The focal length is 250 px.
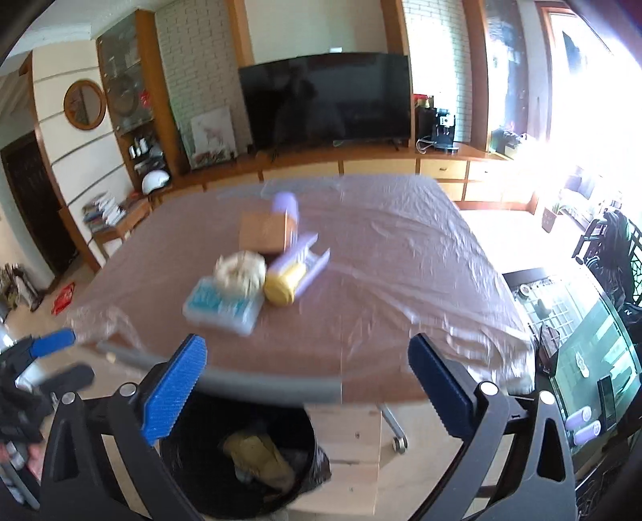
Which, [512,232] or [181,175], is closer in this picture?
[512,232]

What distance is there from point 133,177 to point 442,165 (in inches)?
107.67

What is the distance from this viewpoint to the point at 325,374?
19.4 cm

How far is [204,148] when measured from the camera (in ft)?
6.175

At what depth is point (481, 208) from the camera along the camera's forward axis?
178.6 cm

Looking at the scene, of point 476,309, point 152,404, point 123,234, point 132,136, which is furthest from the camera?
point 132,136

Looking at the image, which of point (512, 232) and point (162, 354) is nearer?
point (162, 354)

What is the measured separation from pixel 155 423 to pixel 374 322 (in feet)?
0.668

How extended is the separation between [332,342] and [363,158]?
1.629m

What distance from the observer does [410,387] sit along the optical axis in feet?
0.569

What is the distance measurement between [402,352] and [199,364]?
166 millimetres

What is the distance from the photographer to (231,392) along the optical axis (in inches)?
7.65

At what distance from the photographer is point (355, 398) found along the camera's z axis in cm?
17.7

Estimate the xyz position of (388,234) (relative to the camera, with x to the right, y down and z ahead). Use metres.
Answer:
(0.110, -0.051, 0.328)

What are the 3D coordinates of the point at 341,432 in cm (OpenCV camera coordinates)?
(6.8, 34.1, 43.7)

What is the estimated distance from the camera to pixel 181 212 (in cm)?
49.4

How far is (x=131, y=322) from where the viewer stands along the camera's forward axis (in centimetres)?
26.1

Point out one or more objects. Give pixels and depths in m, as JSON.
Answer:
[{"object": "yellow lid", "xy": [283, 286], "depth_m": 0.238}]
